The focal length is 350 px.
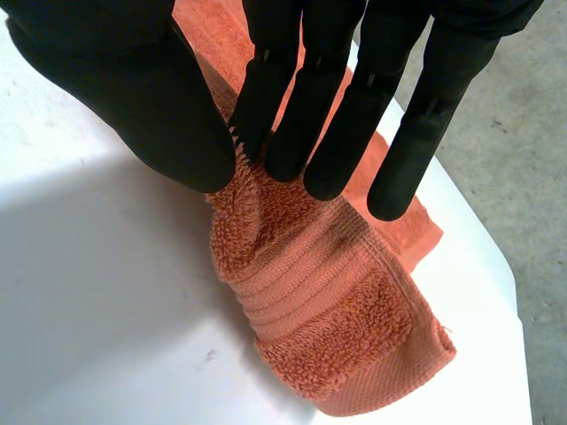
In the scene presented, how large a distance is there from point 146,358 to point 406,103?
62.3cm

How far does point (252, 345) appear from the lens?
0.530 feet

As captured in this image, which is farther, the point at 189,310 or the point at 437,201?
the point at 437,201

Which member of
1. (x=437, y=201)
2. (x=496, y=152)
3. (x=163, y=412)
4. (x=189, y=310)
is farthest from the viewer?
(x=496, y=152)

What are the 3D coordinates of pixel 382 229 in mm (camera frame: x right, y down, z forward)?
(90, 18, 310)

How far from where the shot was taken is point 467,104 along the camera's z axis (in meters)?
0.582

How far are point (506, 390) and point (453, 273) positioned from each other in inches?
4.69

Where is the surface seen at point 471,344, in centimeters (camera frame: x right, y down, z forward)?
(18.0, 12.7, 32.5)

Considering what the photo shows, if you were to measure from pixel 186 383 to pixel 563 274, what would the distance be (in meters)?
0.685

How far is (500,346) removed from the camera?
375 millimetres

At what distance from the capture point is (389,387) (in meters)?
0.139

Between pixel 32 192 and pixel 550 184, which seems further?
pixel 550 184

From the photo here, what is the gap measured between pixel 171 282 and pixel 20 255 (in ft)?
0.180

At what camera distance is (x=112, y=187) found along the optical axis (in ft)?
0.501

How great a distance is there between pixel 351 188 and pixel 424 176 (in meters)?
0.247

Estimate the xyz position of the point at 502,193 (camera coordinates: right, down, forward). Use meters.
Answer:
(0.382, -0.028, 0.595)

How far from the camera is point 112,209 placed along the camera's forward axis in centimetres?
14.8

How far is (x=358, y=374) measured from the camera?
13.8cm

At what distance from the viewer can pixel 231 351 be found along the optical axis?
153 millimetres

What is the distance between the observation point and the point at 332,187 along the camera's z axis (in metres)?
0.125

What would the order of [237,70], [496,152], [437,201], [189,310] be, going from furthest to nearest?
1. [496,152]
2. [437,201]
3. [237,70]
4. [189,310]

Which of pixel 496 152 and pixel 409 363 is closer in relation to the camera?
pixel 409 363
